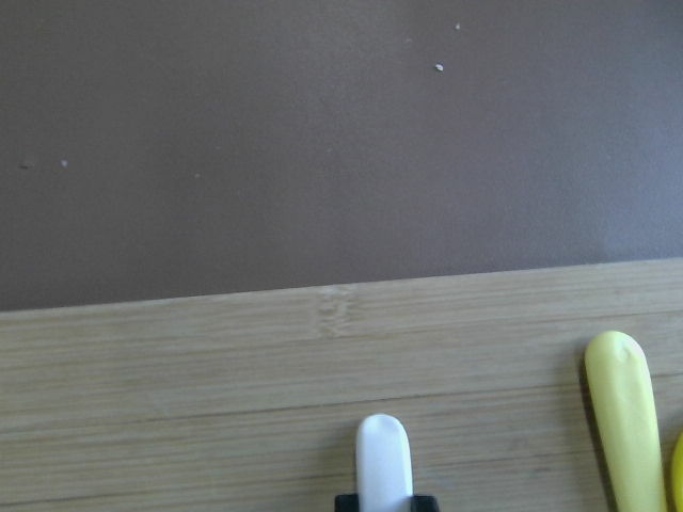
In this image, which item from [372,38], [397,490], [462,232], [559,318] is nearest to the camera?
[397,490]

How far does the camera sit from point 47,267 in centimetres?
19.5

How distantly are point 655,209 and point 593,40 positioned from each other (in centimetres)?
8.5

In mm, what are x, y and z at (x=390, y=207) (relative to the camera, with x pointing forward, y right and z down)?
(206, 20, -20)

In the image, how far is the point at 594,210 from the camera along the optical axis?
0.682 ft

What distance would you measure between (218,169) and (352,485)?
133mm

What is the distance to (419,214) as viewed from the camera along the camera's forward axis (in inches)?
8.08

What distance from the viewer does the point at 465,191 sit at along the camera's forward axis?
208 millimetres

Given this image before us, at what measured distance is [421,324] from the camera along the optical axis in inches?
6.96

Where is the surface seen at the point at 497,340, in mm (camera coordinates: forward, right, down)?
(176, 55, 31)

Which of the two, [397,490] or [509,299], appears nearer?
[397,490]

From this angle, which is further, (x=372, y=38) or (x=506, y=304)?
(x=372, y=38)

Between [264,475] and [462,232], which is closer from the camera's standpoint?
[264,475]

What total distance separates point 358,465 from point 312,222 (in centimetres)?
9.5

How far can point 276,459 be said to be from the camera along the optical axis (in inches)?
6.46

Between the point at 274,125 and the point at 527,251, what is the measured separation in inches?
4.69

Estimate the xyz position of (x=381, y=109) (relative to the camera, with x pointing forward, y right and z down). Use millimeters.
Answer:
(217, 17, -64)

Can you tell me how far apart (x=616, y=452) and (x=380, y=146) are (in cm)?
14.3

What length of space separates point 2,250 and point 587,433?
230 millimetres

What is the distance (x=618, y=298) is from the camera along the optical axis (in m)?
0.181

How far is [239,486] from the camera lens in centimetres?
16.2

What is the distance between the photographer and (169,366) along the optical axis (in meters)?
0.171

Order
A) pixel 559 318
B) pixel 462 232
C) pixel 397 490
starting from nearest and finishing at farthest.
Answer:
1. pixel 397 490
2. pixel 559 318
3. pixel 462 232
